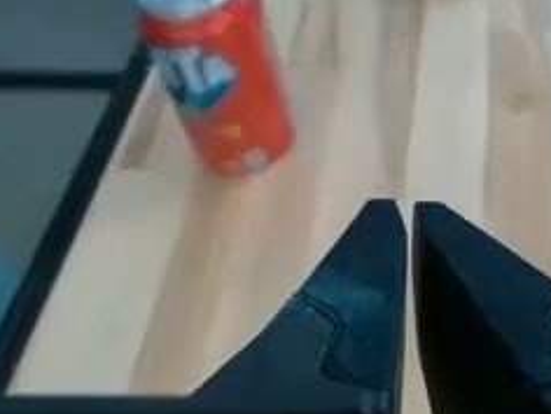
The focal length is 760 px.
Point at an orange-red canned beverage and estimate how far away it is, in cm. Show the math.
Position in the image: (204, 26)
Opposite edges: (159, 74), (272, 45)
Apparent span = sqrt((272 - 159)**2 + (74 - 45)**2) = 117 px
Physical span ~ 6.1 cm
Depth = focal length * physical span / apparent span = 760 * 6.1 / 117 = 39.6 cm
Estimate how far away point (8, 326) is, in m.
0.407
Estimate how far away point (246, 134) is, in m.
0.423
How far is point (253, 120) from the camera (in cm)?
42.0
